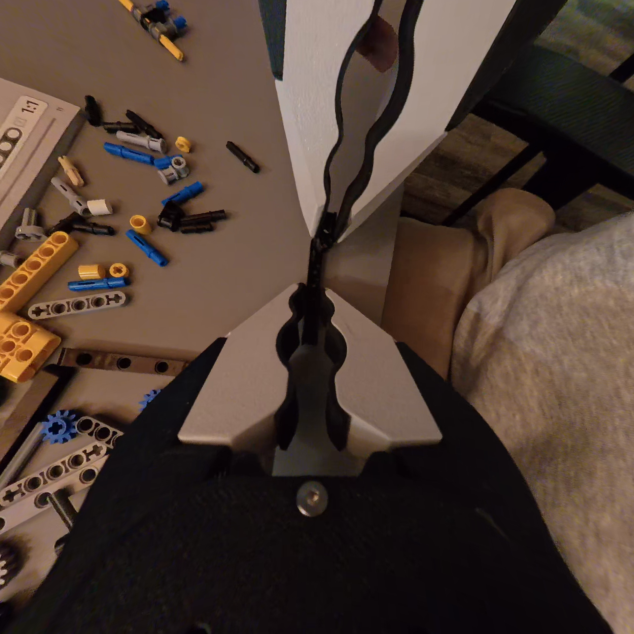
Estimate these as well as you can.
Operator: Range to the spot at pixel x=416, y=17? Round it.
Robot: 8 cm
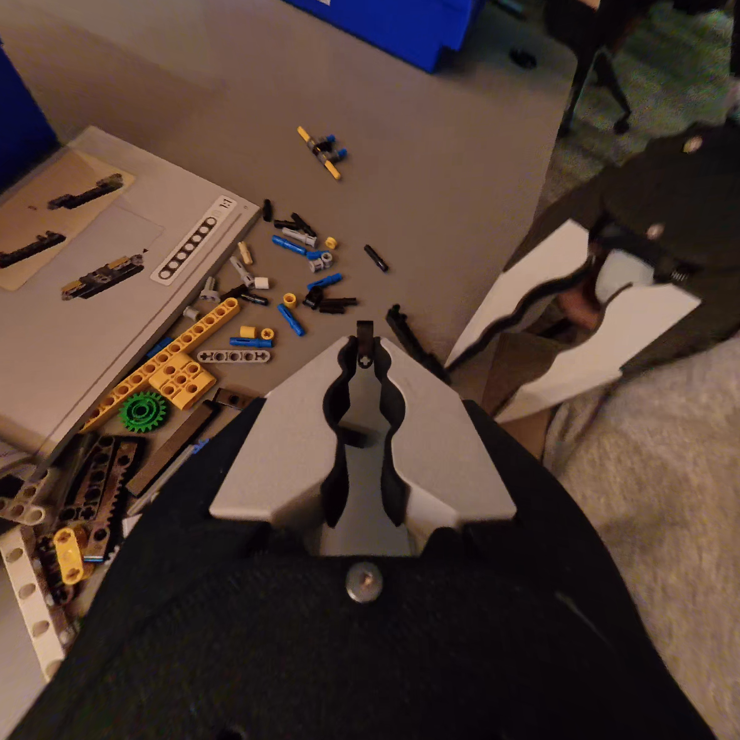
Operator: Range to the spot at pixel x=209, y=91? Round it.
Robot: 25 cm
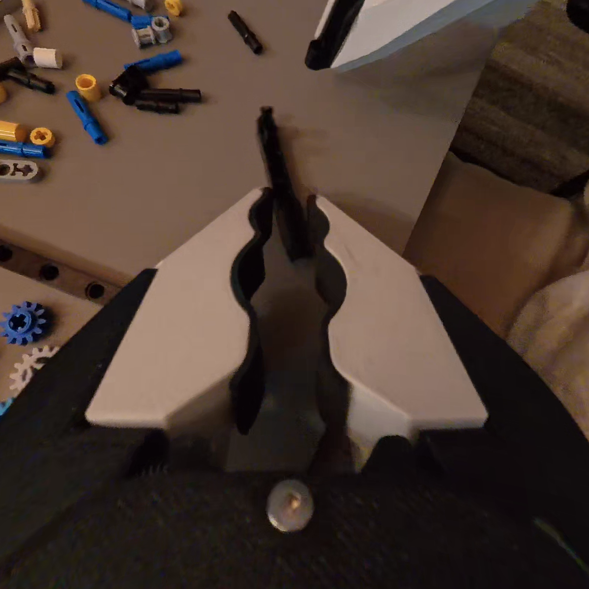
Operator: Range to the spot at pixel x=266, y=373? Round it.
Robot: 14 cm
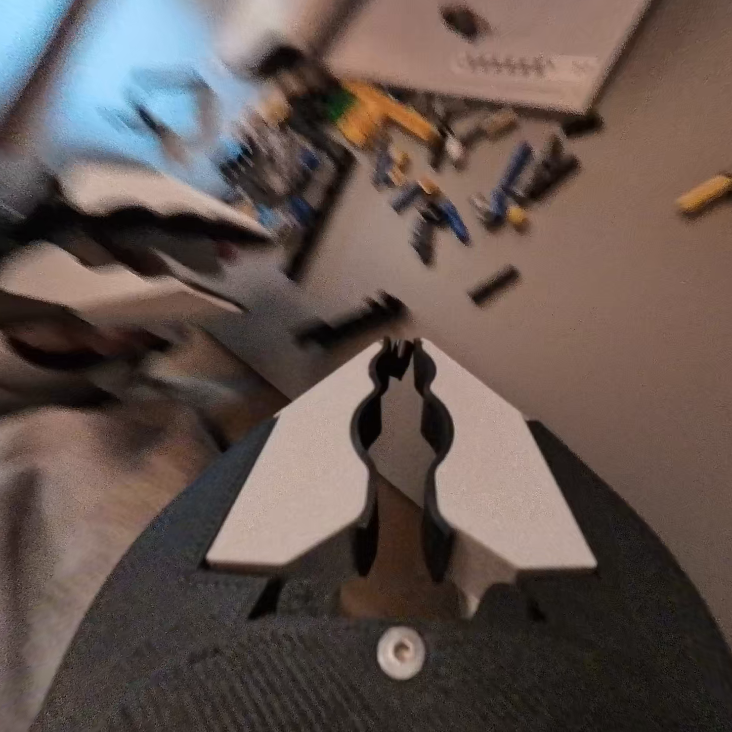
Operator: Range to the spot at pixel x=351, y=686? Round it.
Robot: 5 cm
